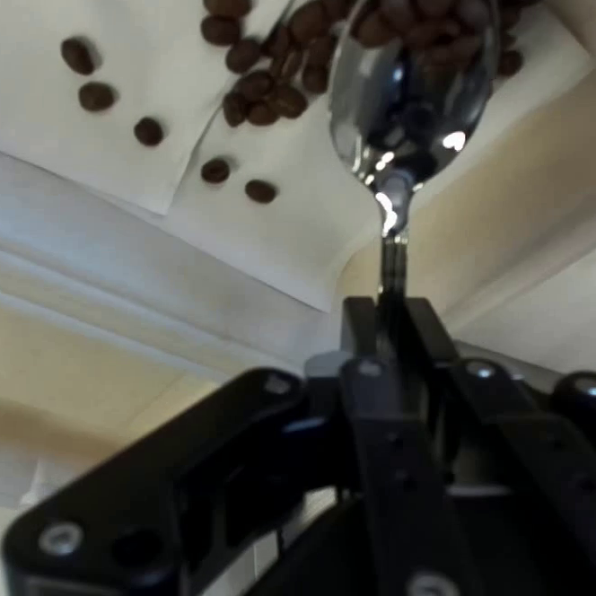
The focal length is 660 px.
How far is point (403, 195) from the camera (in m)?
0.155
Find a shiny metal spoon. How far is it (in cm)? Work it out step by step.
Pixel: (408, 105)
Opposite edges: (331, 94), (461, 149)
Apparent size = sqrt((461 - 331)**2 + (149 - 94)**2) = 141 px
Physical size ~ 3.3 cm
Depth = focal length * physical size / apparent size = 660 * 3.3 / 141 = 15.4 cm
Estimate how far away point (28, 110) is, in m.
0.190
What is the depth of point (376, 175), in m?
0.156
